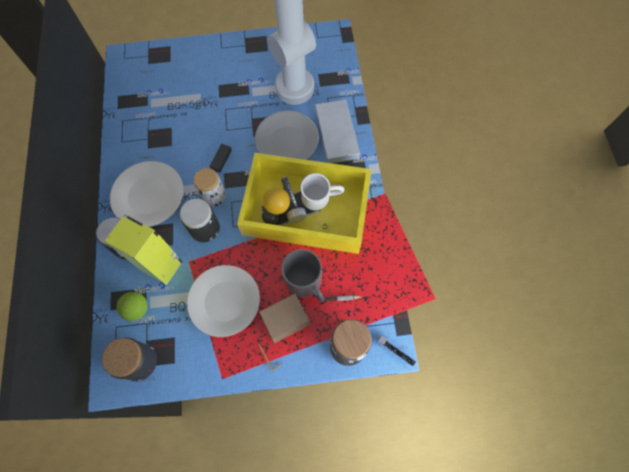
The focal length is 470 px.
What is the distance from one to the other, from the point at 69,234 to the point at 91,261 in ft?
0.417

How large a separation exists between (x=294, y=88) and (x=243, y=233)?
44.0 centimetres

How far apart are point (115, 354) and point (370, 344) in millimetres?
535

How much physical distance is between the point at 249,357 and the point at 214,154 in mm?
557

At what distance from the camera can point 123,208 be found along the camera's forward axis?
3.972 ft

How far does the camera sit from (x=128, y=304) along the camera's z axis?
1.067 m

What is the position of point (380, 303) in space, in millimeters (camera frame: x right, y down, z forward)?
(159, 162, 1129)

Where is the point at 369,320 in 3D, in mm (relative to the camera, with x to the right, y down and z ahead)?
(130, 201, 1114)

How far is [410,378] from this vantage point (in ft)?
6.404

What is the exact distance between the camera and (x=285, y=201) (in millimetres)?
1117

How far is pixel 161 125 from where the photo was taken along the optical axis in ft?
4.304

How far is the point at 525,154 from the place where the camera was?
2.323 meters

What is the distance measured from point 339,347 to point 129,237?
0.490 m

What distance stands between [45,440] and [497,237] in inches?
83.34

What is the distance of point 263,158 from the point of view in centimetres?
118.7

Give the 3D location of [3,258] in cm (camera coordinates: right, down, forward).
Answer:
(-144.7, 10.6, 214.7)

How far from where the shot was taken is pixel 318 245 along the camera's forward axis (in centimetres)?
116.4

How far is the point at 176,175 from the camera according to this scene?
123.8 cm
